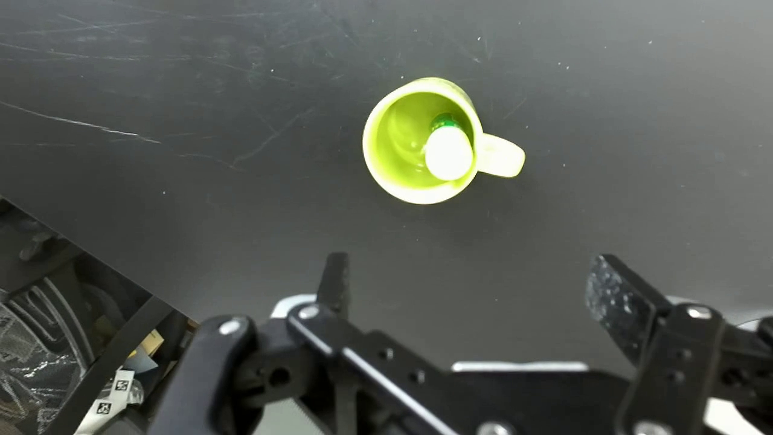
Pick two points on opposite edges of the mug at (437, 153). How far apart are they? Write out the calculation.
True span ≈ 8.6 cm
Endpoints: (382, 99), (468, 184)
Apparent span = √((468 − 382)² + (184 − 99)²) = 121 px
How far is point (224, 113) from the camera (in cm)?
43.2
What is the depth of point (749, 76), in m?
0.36
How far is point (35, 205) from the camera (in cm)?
50.8
